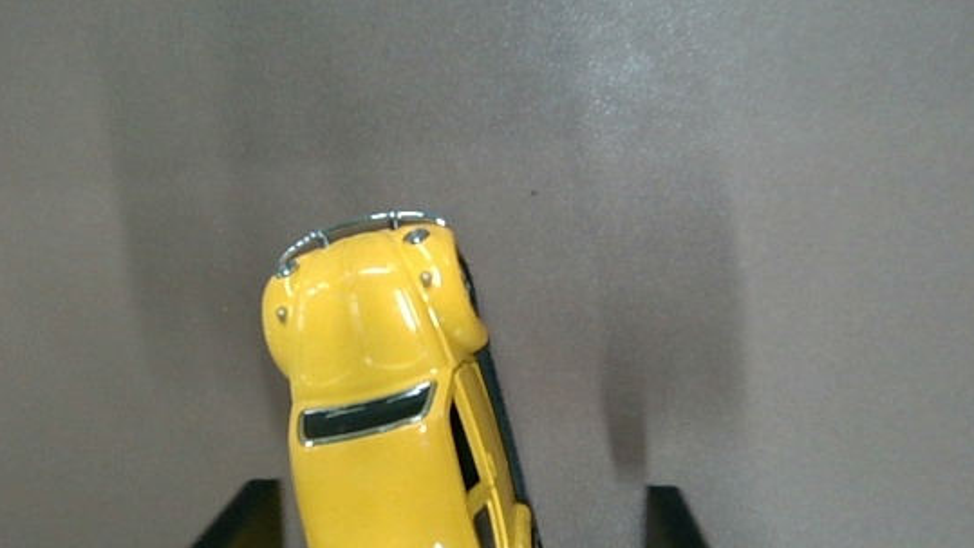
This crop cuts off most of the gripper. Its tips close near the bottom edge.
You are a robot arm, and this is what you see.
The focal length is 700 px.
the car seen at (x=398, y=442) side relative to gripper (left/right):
left
